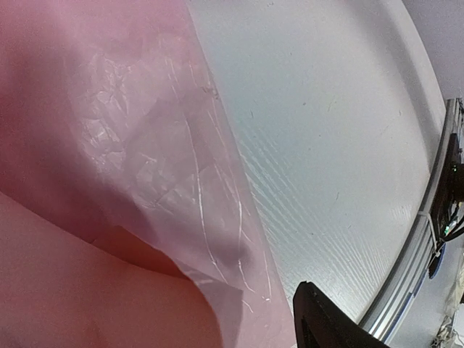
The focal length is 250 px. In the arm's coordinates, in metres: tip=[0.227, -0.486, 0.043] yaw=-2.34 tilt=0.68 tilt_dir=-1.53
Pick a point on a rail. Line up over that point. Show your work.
Rail: at (414, 268)
Spot straight below the gripper: (195, 268)
Offset right in the image ≈ 0.280 m
Offset up in the image ≈ -0.072 m
Image right, in the arm's axes = (cos(yaw), sin(yaw)) = (cos(-2.34), sin(-2.34)) = (-0.696, -0.718)
Image up, in the arm's axes = (-sin(yaw), cos(yaw)) = (0.718, -0.696)
Move = offset right × image right + offset up × image up = 0.280 × (-0.696, -0.718) + (-0.072) × (0.718, -0.696) = (-0.247, -0.151) m
Target = tip + move = (0.227, -0.486) + (-0.247, -0.151) = (-0.020, -0.637) m
Length of the move = √((-0.247)² + (-0.151)²) = 0.289 m
Lined up already (within 0.02 m)? 0.289 ≥ 0.02, so no
